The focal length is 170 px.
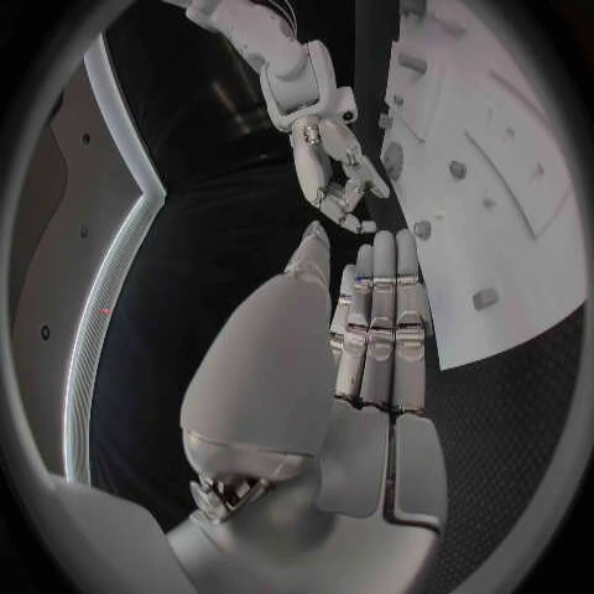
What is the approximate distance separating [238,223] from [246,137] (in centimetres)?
58.7

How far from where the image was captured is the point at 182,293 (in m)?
0.869

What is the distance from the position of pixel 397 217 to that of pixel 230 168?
140.1cm

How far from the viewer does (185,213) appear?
116.4 cm

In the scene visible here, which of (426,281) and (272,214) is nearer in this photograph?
(426,281)

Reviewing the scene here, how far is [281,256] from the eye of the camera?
0.825 metres

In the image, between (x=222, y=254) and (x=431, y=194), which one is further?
(x=222, y=254)

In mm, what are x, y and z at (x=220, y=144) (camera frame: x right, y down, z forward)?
(-626, -957, 1029)

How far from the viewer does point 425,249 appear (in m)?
0.212

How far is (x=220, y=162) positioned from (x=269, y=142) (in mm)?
443

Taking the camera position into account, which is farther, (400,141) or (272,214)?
(272,214)

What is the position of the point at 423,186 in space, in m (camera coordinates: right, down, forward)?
(0.187, -0.135, 0.196)

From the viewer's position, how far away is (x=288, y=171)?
42.50 inches

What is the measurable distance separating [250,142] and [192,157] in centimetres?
54.0

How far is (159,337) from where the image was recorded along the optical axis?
789mm

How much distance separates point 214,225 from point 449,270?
1.197 meters

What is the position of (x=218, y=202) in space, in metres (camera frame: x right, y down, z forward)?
(-0.617, -0.567, 1.102)

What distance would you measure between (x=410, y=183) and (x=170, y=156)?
173.5 centimetres

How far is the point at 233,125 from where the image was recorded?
3.049ft

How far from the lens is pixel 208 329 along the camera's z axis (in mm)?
755

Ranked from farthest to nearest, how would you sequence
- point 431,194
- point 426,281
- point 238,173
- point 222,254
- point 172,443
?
point 238,173 → point 222,254 → point 172,443 → point 426,281 → point 431,194

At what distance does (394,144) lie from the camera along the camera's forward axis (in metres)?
0.259

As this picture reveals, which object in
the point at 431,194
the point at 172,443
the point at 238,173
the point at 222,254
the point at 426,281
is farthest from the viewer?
the point at 238,173
